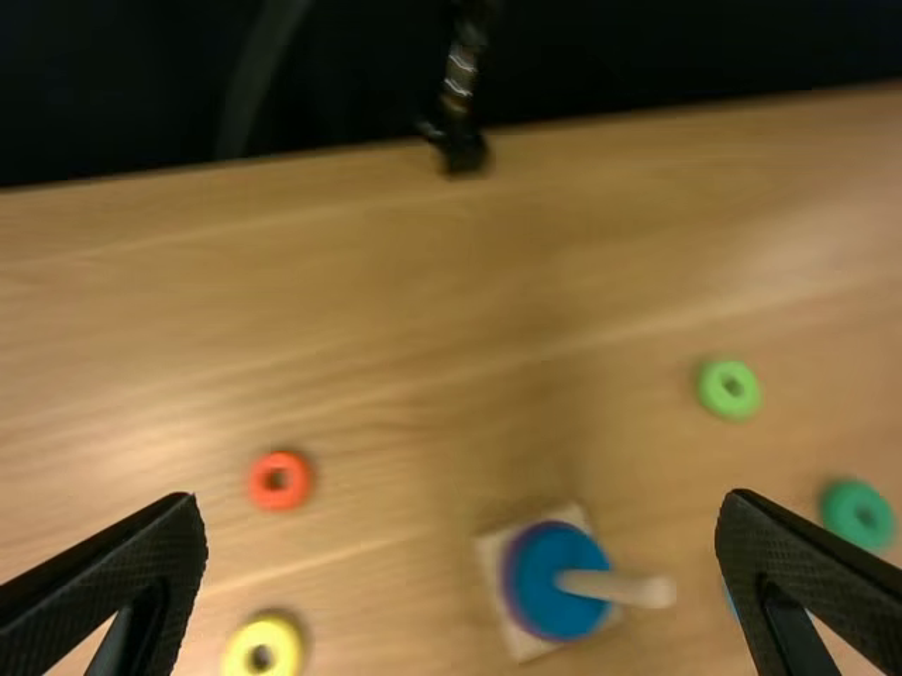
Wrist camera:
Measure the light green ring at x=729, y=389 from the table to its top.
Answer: 2.1 cm
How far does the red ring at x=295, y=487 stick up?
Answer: 1.9 cm
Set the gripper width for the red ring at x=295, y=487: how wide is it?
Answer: 4.1 cm
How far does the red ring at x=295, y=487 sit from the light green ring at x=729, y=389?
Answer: 36.7 cm
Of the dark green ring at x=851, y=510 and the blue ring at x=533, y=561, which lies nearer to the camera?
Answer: The blue ring
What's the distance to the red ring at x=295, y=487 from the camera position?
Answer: 38.4 cm
